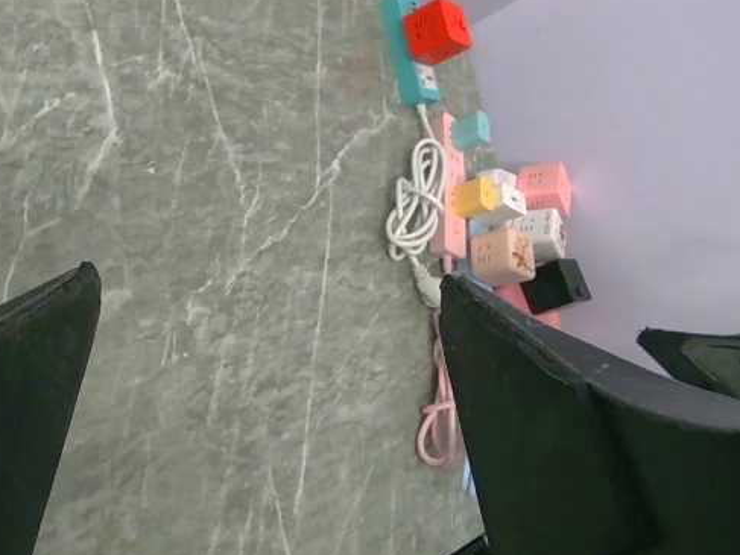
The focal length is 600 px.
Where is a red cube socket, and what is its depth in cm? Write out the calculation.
Position in the image: (436, 28)
Edges: (409, 45), (464, 17)
Span in pixels = √((464 − 409)² + (45 − 17)²) = 62 px
Actual span ≈ 7.5 cm
Distance = focal length × actual span ÷ span in pixels = 600 × 7.5 ÷ 62 = 72.6 cm
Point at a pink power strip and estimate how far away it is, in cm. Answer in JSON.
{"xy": [450, 241], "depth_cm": 73.5}
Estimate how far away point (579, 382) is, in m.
0.080
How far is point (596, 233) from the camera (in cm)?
83.8
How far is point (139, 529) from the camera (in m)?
0.426
